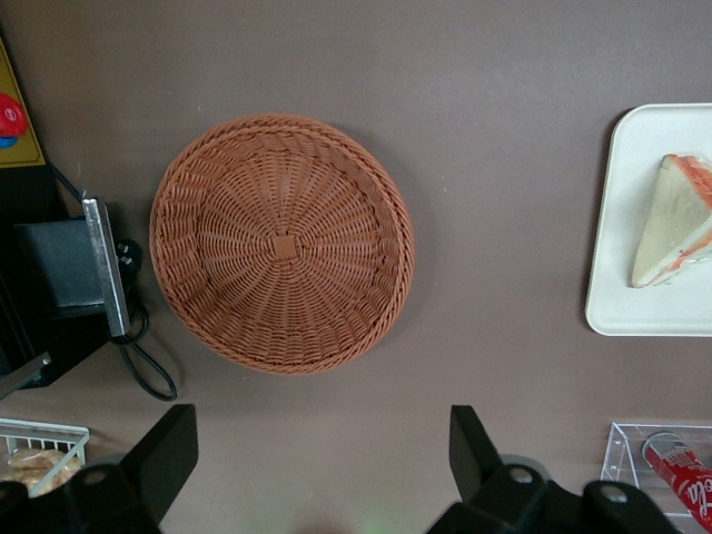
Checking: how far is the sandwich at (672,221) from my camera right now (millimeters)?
439

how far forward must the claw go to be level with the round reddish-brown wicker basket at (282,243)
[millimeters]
356

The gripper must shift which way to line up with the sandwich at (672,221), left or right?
right

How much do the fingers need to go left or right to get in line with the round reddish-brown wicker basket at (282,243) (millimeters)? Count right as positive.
-76

